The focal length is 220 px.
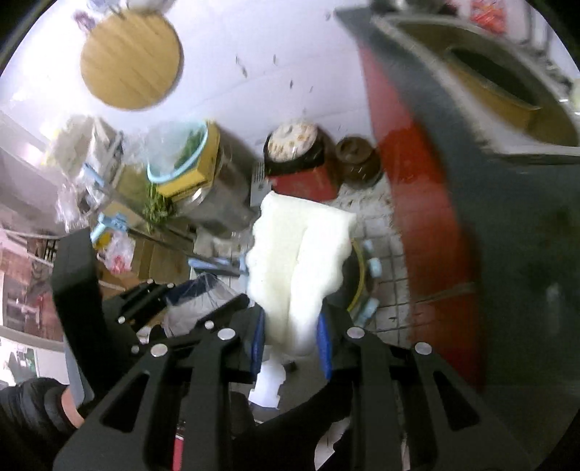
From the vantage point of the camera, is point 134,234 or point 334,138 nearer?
point 134,234

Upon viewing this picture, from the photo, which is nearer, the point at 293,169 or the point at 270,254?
the point at 270,254

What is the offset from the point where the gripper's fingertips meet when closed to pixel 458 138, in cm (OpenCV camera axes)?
(17.9, -14.5, 4.3)

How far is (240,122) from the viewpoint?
0.906 m

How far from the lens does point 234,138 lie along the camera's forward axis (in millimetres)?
1001

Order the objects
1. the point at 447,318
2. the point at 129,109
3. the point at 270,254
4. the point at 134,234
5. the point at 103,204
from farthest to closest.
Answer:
1. the point at 103,204
2. the point at 129,109
3. the point at 134,234
4. the point at 447,318
5. the point at 270,254

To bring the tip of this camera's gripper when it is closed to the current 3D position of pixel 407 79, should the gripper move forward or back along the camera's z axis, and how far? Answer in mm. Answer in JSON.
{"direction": "forward", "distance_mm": 92}

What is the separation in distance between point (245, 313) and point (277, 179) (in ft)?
2.799

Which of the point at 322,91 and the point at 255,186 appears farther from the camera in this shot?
the point at 255,186

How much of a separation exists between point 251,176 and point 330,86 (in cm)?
60.6

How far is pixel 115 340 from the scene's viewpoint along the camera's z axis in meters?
0.120

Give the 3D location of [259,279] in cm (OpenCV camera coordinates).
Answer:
(-1.6, 2.0, 10.8)

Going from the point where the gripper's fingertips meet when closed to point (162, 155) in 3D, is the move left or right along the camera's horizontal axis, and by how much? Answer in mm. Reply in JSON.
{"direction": "left", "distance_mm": 471}

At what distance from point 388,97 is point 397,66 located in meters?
0.232

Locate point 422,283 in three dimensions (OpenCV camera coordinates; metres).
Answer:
(0.351, 0.122, 0.517)

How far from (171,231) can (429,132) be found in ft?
4.183

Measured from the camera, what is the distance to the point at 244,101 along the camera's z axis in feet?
2.610

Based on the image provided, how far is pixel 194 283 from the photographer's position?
19.6 cm

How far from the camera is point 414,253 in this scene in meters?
0.576

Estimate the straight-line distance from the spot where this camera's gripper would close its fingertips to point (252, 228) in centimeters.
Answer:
102.5

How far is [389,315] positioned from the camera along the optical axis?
79.7cm

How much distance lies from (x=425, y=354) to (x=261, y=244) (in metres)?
0.092

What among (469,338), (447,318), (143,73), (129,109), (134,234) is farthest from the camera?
(129,109)

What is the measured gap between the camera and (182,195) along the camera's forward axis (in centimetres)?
84.0

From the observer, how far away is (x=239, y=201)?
1.037 metres

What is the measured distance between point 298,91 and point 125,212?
2.993 ft

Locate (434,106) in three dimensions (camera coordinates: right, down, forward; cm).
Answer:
(17.3, -16.0, 19.3)
